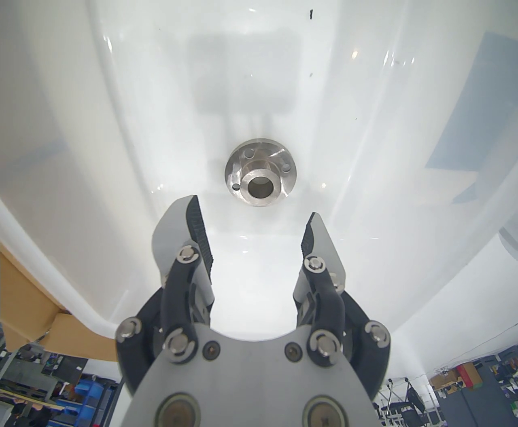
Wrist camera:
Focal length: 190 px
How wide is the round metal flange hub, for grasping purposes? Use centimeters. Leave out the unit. 5.4
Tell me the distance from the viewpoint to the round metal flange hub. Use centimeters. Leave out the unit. 13.0
